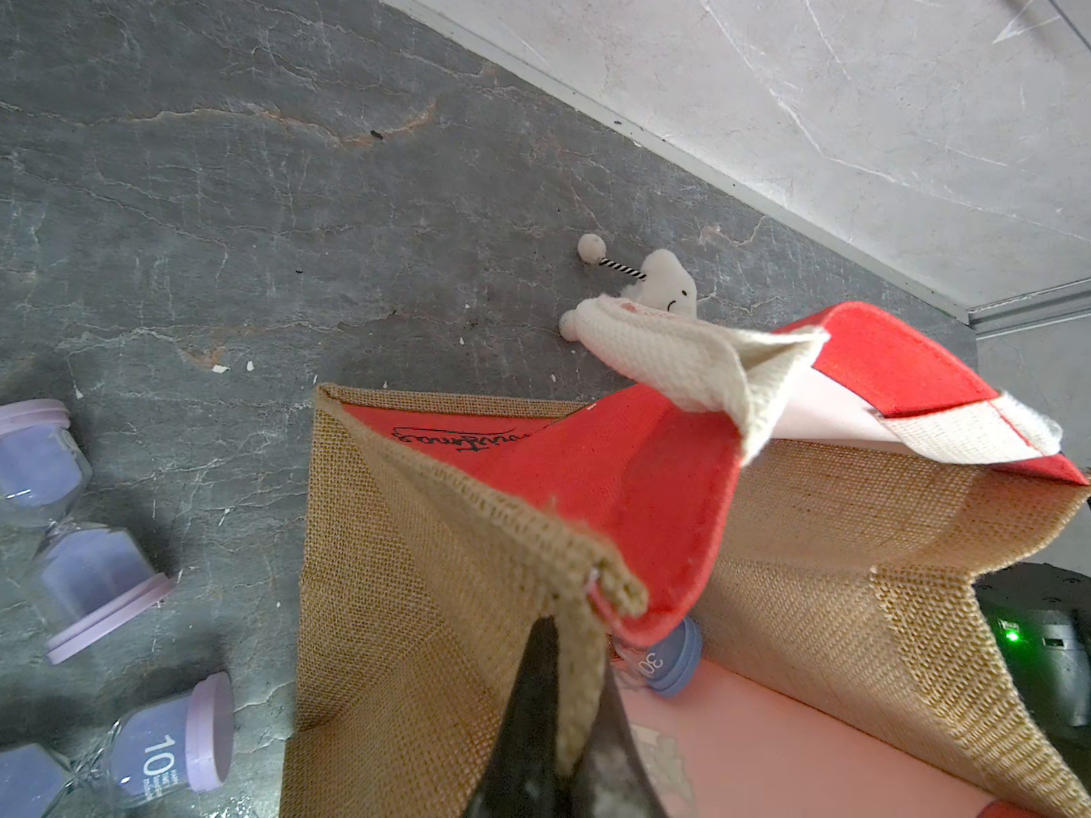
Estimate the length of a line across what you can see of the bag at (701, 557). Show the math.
True span ~ 30.2 cm
Endpoints: (304, 557), (1023, 557)
Span in pixels = 1023 - 304 = 719 px
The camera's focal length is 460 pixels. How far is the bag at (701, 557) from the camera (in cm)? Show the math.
Depth = focal length * true span / span in pixels = 460 * 30.2 / 719 = 19.3 cm
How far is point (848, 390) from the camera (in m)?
0.14
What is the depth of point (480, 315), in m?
0.33
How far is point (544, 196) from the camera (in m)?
0.37
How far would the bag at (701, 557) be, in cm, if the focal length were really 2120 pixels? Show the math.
Depth = focal length * true span / span in pixels = 2120 * 30.2 / 719 = 89.0 cm
